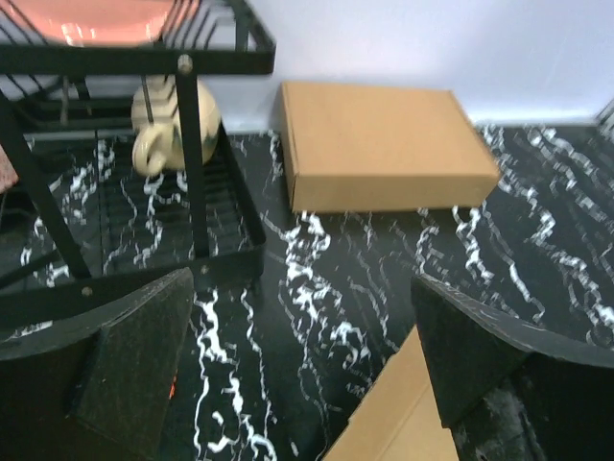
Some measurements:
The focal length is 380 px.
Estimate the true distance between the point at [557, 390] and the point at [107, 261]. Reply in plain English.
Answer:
It comes to 41.4cm.
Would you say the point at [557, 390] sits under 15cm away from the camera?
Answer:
Yes.
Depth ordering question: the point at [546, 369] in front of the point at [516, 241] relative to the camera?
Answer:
Yes.
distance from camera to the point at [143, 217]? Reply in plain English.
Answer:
Roughly 43.1cm from the viewpoint.
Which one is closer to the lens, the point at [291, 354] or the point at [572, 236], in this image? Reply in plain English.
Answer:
I'd say the point at [291, 354].
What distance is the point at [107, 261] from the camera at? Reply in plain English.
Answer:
That's 39.1cm.
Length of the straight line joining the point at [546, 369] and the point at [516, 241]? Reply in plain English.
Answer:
roughly 47.1cm
